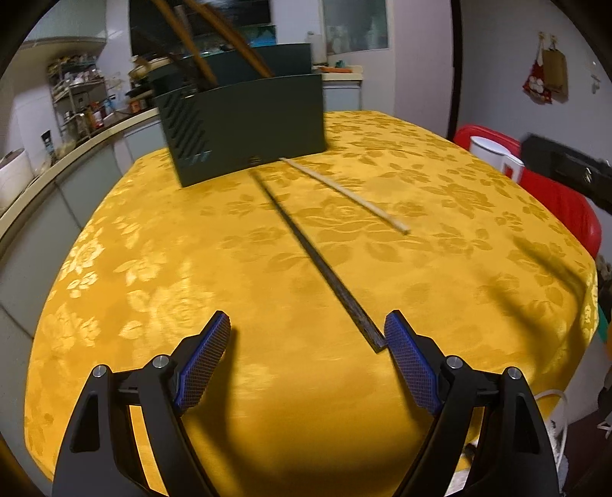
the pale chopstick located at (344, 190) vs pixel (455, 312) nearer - Pixel (455, 312).
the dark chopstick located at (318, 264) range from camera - 0.156 m.
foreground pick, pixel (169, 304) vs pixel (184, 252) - Pixel (169, 304).
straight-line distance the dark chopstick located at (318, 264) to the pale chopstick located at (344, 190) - 0.095 m.
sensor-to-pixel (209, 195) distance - 0.243 m.
